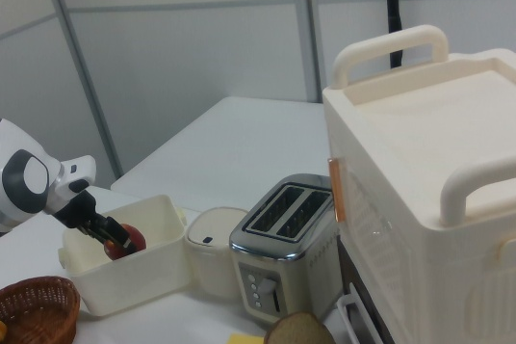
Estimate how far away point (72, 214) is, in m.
1.042
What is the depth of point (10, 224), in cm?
91.5
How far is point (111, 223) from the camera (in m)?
1.055
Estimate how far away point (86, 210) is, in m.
1.053
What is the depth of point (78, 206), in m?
1.043
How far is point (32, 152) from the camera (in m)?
0.966
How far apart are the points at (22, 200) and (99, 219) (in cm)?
20.2
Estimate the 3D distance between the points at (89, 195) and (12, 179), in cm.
20.0
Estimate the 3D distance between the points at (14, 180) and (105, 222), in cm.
20.9
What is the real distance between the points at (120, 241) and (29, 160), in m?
0.237
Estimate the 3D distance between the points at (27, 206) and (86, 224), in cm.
21.0
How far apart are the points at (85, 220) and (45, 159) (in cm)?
13.4
